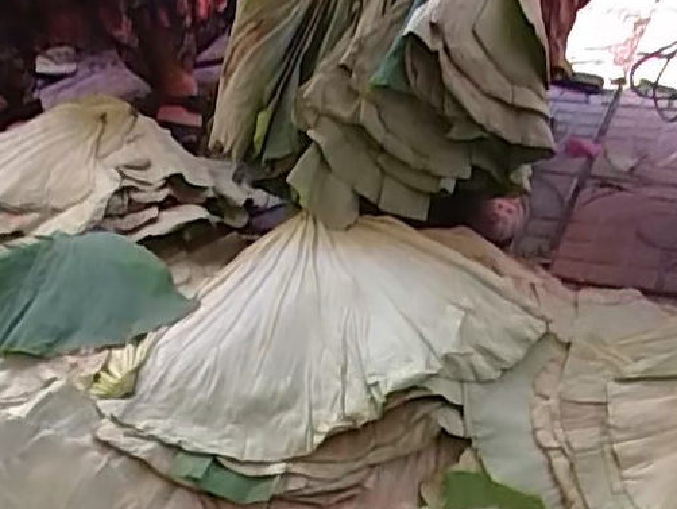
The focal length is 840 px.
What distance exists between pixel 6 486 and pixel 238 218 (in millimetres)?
675

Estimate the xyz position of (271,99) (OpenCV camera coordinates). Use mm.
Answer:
(-89, -208, 1120)

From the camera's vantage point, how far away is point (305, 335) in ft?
3.04

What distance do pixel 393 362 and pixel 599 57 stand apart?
1.49 metres

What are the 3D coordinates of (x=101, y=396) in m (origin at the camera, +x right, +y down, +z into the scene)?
(-0.251, 0.150, 0.915)

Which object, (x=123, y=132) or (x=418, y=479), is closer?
(x=418, y=479)

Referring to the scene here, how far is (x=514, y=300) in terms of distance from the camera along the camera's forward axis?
940mm

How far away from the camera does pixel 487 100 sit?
3.477 ft

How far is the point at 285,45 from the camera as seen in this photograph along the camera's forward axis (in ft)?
4.11

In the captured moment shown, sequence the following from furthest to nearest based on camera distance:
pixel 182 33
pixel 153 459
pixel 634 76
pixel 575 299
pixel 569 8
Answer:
pixel 634 76 > pixel 182 33 > pixel 569 8 > pixel 575 299 > pixel 153 459

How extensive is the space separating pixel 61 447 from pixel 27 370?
0.16 metres

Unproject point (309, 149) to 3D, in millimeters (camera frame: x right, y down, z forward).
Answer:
(-37, -133, 1062)

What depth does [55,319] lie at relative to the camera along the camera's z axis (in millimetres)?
1025

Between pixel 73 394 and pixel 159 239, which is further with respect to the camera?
pixel 159 239

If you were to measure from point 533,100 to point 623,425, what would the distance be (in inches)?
17.21

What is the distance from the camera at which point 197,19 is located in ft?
5.54

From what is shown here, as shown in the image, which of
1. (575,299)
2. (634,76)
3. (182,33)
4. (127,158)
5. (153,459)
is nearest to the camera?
(153,459)

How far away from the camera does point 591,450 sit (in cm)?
80.9

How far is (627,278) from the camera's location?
46.32 inches

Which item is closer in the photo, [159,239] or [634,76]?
[159,239]

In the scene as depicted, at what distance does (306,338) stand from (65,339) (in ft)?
0.96

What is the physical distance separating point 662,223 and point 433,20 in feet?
1.75

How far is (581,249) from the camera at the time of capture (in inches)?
49.96
